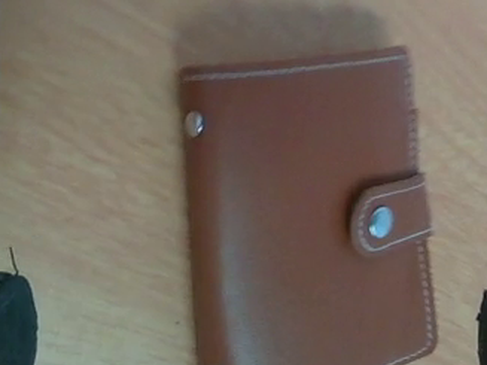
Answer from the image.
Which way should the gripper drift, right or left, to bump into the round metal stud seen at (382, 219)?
Right.
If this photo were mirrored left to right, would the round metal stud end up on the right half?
No.
